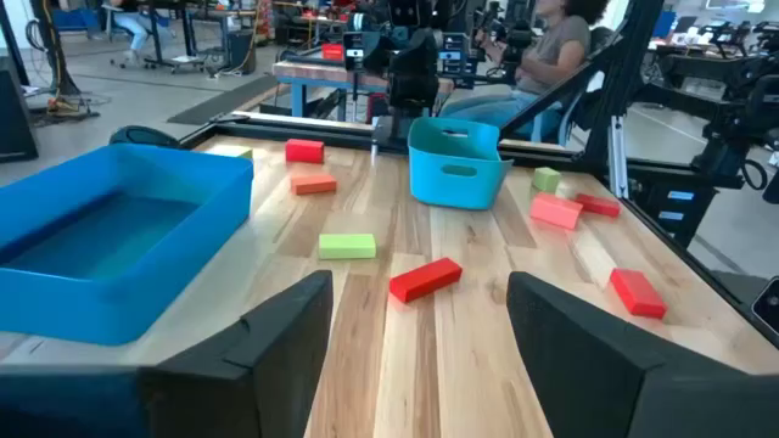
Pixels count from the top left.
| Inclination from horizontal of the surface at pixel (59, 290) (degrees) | 83 |
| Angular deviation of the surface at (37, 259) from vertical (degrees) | 88 |
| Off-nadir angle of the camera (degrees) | 62 |
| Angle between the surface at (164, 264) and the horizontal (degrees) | 82 |
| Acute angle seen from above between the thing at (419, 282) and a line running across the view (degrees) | 36 |
